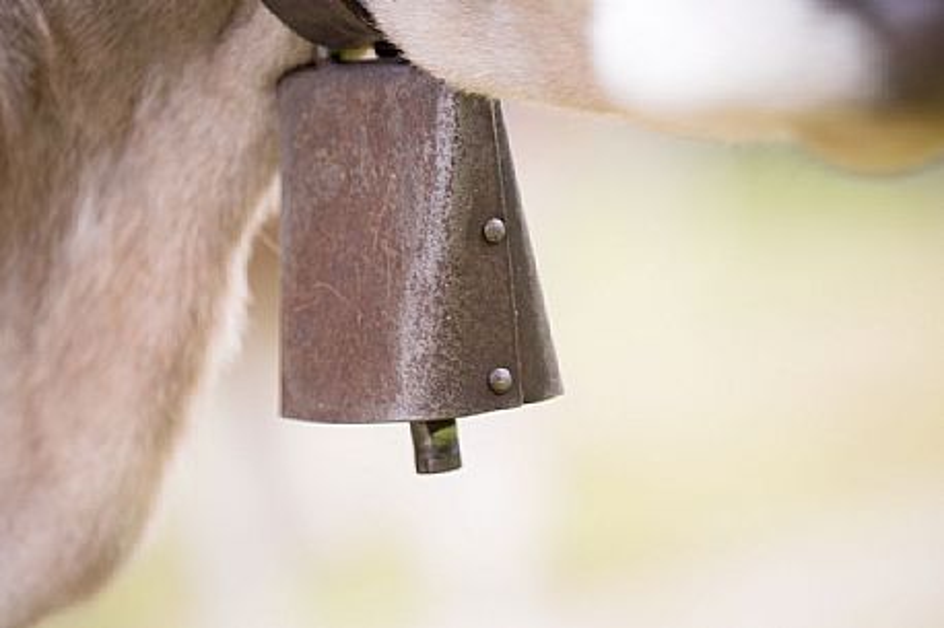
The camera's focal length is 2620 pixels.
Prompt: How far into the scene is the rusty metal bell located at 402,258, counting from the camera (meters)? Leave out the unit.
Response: 0.977

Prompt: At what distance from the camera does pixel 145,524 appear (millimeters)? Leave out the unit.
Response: 1132

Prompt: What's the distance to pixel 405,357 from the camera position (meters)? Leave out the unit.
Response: 0.974

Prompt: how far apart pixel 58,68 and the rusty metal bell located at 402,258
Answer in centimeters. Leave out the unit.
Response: 17.5

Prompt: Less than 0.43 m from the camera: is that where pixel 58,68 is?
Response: No

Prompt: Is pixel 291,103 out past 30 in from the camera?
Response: Yes

